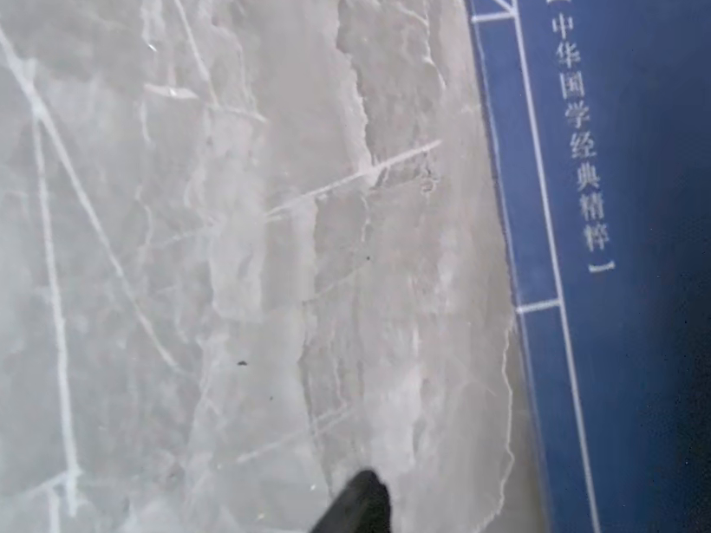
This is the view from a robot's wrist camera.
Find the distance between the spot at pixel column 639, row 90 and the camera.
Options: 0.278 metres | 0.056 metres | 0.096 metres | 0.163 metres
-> 0.096 metres
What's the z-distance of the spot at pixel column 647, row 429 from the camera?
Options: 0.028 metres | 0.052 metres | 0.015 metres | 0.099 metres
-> 0.099 metres
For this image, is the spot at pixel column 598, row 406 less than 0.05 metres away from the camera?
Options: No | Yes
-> No
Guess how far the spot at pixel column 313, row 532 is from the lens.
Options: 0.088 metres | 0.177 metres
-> 0.088 metres
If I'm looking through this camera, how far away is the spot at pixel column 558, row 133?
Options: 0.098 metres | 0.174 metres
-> 0.098 metres
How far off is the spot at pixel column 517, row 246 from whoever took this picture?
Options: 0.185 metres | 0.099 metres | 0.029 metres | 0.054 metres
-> 0.099 metres
